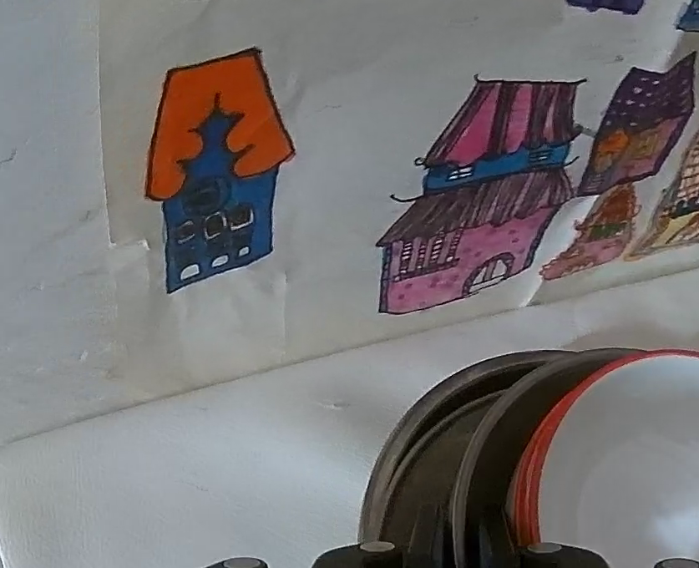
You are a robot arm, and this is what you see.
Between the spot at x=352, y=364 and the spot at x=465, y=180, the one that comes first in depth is the spot at x=465, y=180.
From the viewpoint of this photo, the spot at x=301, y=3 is 6 inches away.
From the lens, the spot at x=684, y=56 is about 8 inches away.
